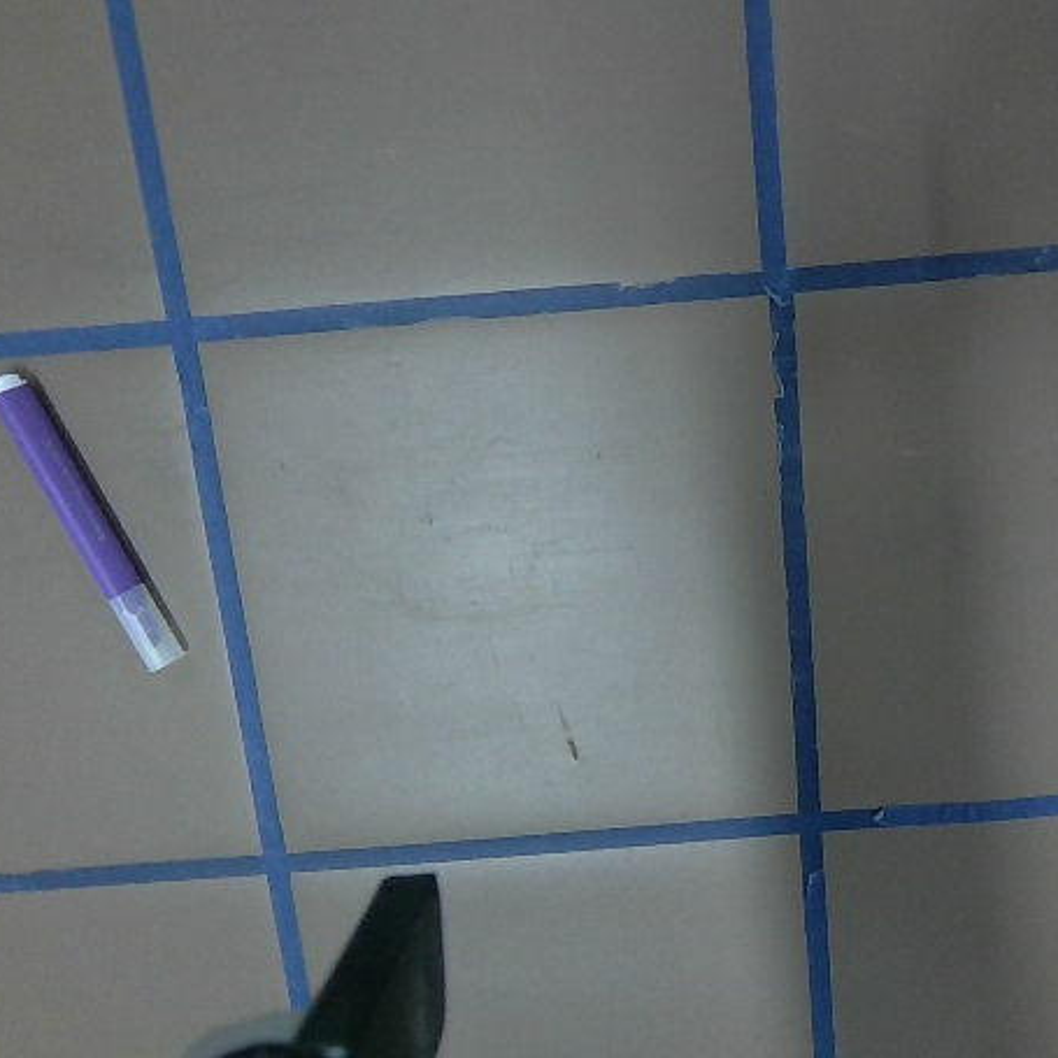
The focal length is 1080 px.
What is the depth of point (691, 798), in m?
0.483
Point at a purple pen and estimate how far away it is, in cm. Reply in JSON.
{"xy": [19, 408], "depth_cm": 43.0}
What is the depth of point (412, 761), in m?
0.478
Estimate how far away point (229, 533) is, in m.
0.454
